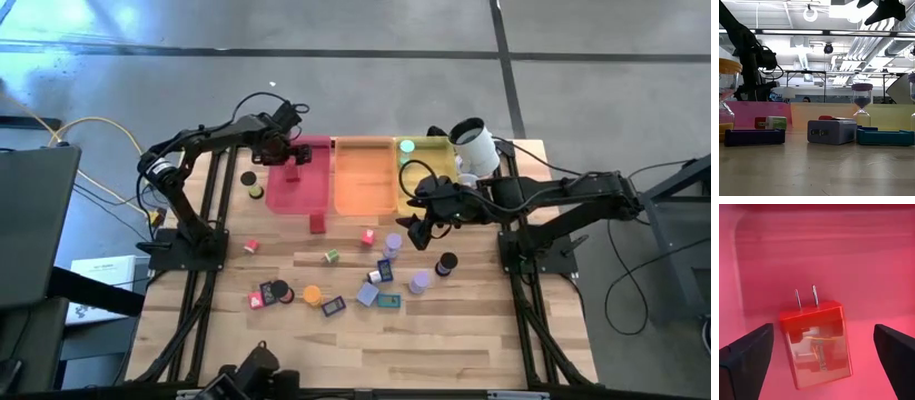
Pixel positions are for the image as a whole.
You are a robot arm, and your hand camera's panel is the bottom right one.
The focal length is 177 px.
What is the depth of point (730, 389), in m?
0.059
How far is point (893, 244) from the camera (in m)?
0.151
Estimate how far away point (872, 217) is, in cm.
14.4
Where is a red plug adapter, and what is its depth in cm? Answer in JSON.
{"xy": [816, 342], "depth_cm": 12.5}
